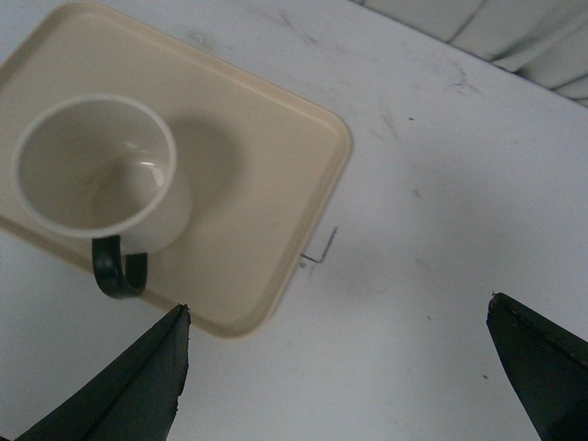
Input: What is the Euclidean distance from the gripper fingertips to the mug?
A: 268 mm B: 159 mm
Output: A
